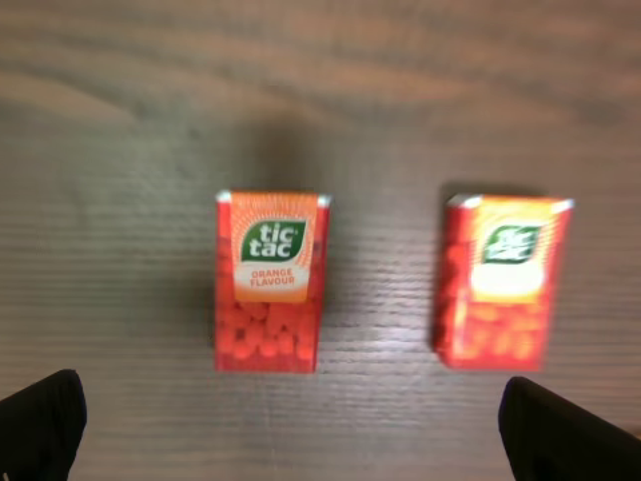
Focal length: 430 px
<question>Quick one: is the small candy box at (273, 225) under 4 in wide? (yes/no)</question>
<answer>yes</answer>
